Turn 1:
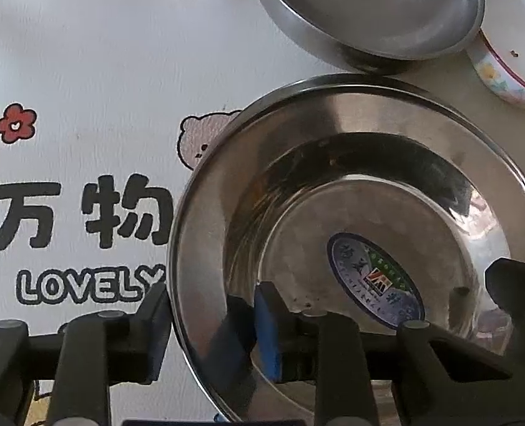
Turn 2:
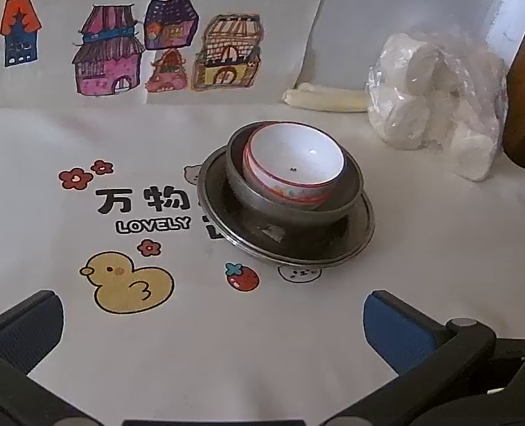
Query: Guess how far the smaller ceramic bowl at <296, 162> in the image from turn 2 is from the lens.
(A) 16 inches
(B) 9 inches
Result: A
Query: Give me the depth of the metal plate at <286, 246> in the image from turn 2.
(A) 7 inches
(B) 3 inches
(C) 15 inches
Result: C
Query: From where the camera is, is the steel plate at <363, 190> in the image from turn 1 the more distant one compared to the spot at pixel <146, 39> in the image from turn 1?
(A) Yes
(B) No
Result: B
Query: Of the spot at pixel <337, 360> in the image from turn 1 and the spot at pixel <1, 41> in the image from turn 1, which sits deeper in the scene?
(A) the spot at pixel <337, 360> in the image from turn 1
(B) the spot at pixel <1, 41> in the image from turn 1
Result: B
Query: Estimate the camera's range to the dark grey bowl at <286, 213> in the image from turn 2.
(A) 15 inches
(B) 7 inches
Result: A
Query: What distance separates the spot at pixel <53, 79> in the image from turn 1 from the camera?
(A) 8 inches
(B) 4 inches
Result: A
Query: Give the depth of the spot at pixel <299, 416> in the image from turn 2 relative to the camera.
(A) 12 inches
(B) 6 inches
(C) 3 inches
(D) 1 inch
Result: A
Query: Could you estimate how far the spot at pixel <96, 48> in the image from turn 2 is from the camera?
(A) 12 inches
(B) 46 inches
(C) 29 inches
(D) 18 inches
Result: D
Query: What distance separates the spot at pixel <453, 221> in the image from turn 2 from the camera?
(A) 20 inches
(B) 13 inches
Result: A
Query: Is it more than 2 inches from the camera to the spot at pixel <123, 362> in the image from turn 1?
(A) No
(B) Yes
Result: B
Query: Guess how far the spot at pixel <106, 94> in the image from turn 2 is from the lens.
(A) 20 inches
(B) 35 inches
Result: A
